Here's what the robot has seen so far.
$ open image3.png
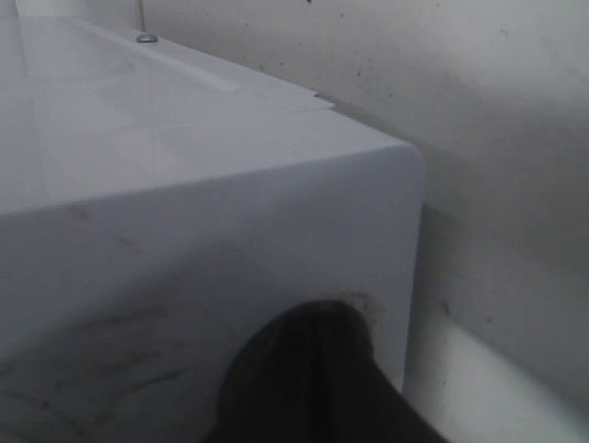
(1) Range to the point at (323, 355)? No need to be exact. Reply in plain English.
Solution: The point at (323, 355) is at a depth of 4 inches.
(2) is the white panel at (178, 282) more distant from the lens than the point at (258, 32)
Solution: No.
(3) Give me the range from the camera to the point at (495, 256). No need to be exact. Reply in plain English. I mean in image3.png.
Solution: The point at (495, 256) sits 5 inches from the camera.
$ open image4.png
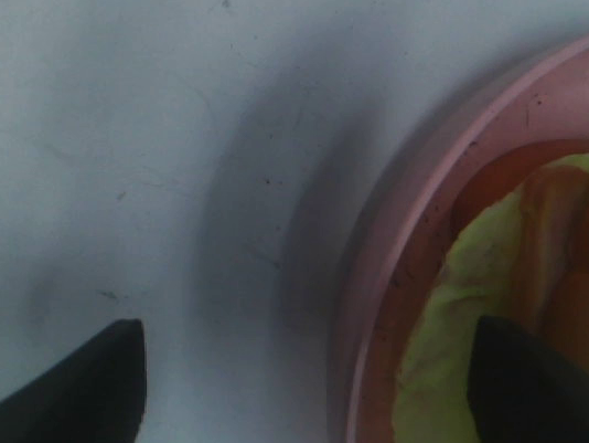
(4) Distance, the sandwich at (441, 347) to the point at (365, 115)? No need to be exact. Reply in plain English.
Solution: The direct distance between the sandwich at (441, 347) and the point at (365, 115) works out to 3 inches.
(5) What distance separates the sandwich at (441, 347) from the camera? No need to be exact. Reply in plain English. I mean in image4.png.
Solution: From where the picture was taken, the sandwich at (441, 347) is about 6 inches away.
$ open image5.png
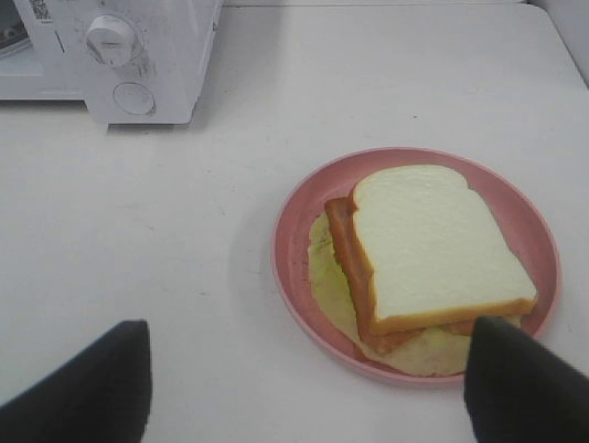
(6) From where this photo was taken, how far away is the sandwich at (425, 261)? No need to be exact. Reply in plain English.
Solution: The sandwich at (425, 261) lies at roughly 14 inches from the camera.
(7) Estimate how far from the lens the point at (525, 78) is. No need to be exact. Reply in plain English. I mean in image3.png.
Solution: From where the picture was taken, the point at (525, 78) is about 4 inches away.
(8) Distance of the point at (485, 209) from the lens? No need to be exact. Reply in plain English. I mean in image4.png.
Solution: Seen from the camera, the point at (485, 209) lies at a depth of 6 inches.
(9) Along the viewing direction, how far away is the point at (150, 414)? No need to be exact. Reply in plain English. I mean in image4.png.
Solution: The point at (150, 414) is at a depth of 6 inches.
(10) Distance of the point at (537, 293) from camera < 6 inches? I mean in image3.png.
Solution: Yes.
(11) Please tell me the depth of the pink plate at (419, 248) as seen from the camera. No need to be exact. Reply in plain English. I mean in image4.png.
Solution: From the lens, the pink plate at (419, 248) is about 6 inches away.
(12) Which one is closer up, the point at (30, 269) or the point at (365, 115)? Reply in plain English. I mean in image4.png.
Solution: Looking at the point at (30, 269) and the point at (365, 115), what sits nearer the lens is the point at (30, 269).
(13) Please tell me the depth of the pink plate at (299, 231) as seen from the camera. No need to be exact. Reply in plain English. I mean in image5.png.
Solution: Seen from the camera, the pink plate at (299, 231) lies at a depth of 17 inches.
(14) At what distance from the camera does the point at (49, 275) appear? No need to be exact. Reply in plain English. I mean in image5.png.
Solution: The estimated depth of the point at (49, 275) from the camera is 17 inches.
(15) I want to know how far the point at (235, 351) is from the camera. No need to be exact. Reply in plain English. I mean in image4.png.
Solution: From where the picture was taken, the point at (235, 351) is about 6 inches away.
